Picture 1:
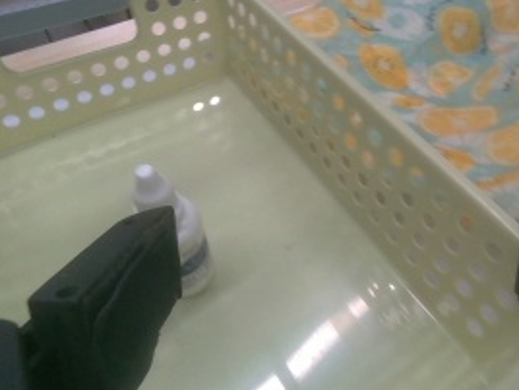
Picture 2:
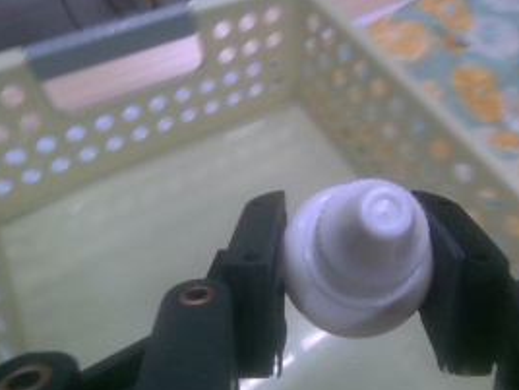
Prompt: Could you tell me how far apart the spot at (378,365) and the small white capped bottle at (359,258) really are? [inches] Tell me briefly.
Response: Roughly 5.6 inches in a straight line.

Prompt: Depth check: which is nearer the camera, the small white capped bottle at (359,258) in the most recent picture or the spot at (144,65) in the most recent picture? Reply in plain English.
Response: Going with the small white capped bottle at (359,258) in the most recent picture.

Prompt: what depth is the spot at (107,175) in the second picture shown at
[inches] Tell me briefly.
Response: Close to 10.1 inches.

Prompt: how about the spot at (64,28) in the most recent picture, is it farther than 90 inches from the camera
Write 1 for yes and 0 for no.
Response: 0

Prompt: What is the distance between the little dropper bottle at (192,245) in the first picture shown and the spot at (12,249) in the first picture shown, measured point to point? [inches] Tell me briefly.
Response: Roughly 4.6 inches.

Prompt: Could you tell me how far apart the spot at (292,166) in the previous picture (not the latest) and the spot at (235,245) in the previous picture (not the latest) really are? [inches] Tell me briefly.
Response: About 2.7 inches.

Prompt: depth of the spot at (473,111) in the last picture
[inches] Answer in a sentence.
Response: It's about 10.0 inches away.

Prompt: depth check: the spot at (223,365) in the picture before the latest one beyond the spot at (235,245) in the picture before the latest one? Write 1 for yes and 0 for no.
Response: 0

